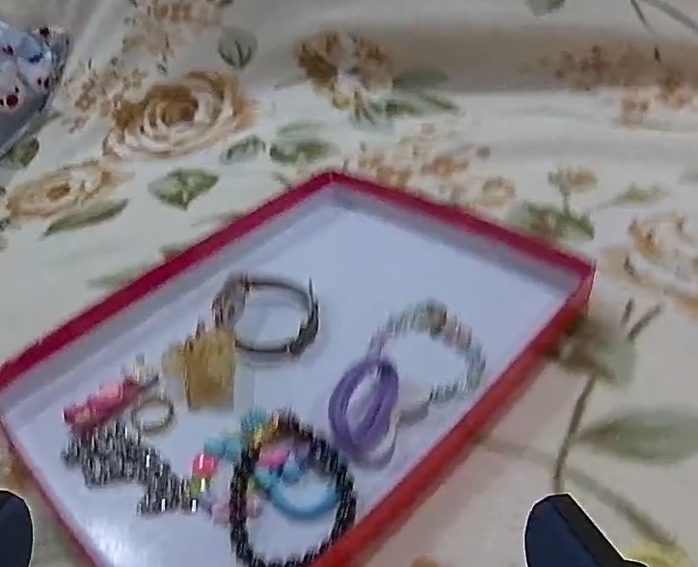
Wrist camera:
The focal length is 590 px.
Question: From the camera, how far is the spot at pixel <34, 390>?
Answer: 305 mm

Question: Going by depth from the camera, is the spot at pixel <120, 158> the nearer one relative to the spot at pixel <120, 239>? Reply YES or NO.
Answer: NO

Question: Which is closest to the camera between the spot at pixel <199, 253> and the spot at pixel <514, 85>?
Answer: the spot at pixel <199, 253>

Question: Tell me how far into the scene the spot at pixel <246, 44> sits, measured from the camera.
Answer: 590 mm

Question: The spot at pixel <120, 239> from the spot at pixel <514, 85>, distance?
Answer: 392 mm

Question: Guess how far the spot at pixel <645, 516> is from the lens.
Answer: 209 mm

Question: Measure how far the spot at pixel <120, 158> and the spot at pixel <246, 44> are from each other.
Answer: 185 mm

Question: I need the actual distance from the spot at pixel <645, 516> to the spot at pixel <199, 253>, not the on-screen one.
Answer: 296 mm

